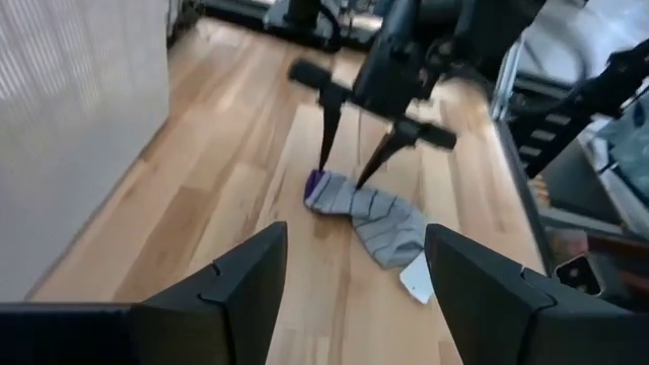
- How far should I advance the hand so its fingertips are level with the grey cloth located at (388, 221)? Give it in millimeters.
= 212
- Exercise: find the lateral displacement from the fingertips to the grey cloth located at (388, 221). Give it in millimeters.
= right 54
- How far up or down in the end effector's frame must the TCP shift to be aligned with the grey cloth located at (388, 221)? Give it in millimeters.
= down 96
